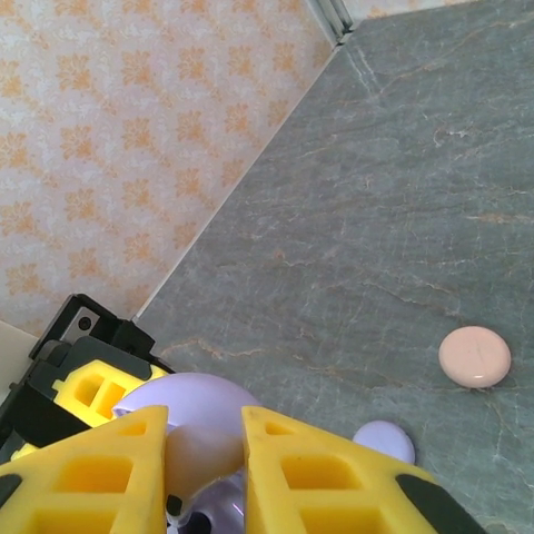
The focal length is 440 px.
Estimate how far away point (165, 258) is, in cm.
77.9
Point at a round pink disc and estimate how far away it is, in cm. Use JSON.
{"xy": [475, 356], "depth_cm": 33.4}
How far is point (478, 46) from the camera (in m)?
0.528
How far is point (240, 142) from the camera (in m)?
0.784
